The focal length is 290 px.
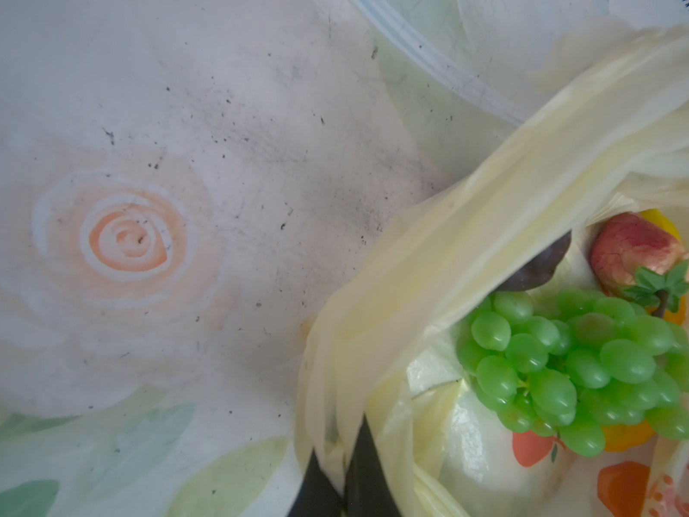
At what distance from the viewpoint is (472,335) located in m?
0.154

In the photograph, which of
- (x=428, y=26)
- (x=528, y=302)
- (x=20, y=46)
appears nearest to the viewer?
(x=20, y=46)

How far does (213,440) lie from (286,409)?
0.101 ft

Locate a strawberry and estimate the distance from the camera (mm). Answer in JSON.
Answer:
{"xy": [640, 255], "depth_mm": 188}

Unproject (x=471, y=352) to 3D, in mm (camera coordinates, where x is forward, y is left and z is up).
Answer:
(157, -68, -47)

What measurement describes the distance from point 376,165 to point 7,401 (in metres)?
0.172

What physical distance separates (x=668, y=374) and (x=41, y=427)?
29.0cm

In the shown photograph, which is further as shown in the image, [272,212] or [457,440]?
[457,440]

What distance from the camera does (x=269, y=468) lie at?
0.429 feet

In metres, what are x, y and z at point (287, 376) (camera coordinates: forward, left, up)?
(0.135, 0.026, -0.051)

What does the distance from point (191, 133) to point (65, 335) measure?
0.087 metres

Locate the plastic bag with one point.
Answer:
(457,233)

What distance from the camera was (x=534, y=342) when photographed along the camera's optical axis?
146 millimetres

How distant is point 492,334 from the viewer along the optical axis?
0.146 metres

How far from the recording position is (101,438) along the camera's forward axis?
0.110 meters

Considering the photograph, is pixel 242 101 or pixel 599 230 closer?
pixel 242 101

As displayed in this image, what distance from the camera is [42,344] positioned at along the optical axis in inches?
4.12

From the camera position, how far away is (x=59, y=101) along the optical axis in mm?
109

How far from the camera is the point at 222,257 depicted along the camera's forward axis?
12.7 cm
